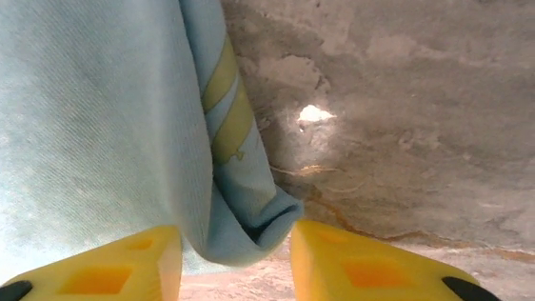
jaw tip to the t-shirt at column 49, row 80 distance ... 0.059 meters
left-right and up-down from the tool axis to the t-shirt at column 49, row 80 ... 0.043 meters left and 0.039 meters up
